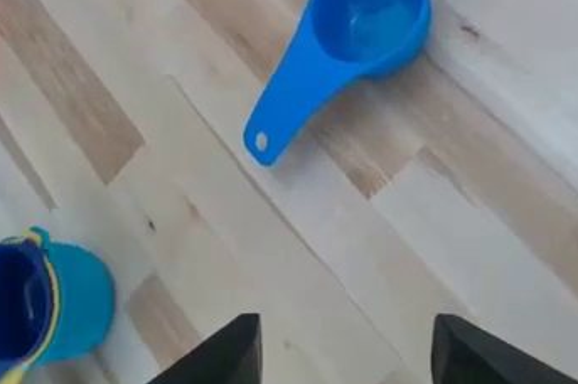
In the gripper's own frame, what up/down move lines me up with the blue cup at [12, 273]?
You'd move 8.7 cm down.
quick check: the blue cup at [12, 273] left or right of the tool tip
Left!
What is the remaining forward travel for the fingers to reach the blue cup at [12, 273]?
Something like 23.8 cm.
